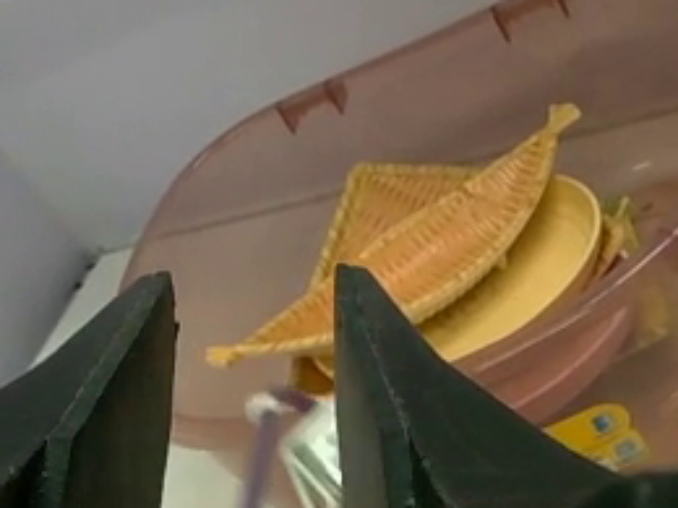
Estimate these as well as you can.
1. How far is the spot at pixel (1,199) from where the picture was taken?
109.6 centimeters
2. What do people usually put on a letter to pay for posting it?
A postage stamp
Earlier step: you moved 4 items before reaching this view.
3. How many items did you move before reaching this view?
4 items
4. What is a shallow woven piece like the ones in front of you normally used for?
It is normally used for holding or serving small items such as bread or fruit.
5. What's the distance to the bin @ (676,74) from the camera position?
67.1 centimeters
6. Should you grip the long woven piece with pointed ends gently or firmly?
Gently
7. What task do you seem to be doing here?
I seem to be picking up or putting away items in a pink plastic container.
